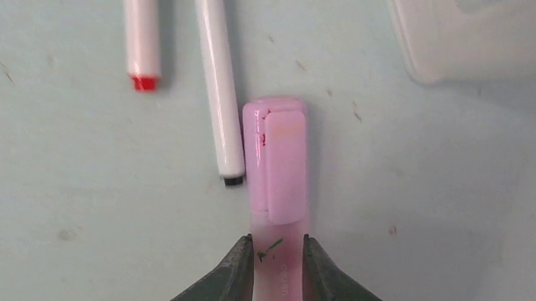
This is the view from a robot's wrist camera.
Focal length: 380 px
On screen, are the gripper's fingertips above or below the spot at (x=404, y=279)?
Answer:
above
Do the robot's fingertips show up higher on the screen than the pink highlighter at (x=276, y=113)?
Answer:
no
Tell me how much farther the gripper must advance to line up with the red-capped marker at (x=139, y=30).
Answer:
approx. 33 millimeters
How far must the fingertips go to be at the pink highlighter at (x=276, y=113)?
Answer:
approx. 51 millimeters
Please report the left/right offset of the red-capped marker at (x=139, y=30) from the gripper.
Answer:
left: 42 millimeters
